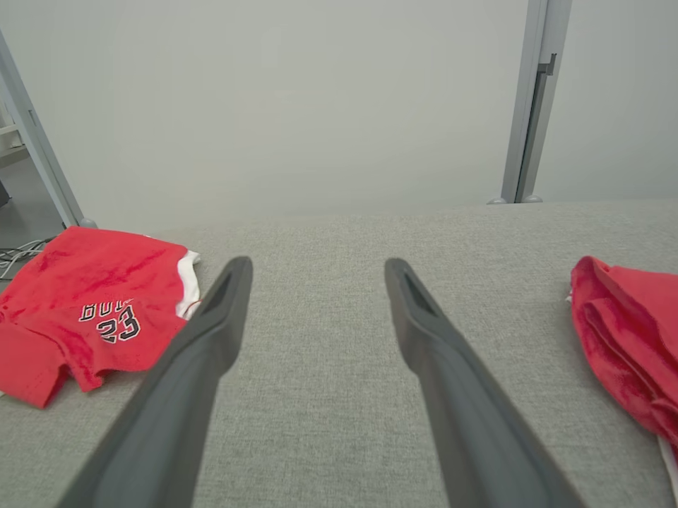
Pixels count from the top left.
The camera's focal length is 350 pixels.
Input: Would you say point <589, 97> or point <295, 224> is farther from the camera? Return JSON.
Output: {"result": "point <589, 97>"}
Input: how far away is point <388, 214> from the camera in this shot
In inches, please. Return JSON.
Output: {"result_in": 17.3}
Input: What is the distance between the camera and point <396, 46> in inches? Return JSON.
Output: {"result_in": 23.0}
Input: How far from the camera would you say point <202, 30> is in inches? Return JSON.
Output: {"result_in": 23.3}
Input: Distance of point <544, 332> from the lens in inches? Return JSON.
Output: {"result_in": 9.3}
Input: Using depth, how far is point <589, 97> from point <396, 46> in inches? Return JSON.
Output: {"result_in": 14.0}
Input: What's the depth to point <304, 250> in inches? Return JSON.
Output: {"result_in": 14.5}
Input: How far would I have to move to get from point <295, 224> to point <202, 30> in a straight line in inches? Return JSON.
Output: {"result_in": 17.2}
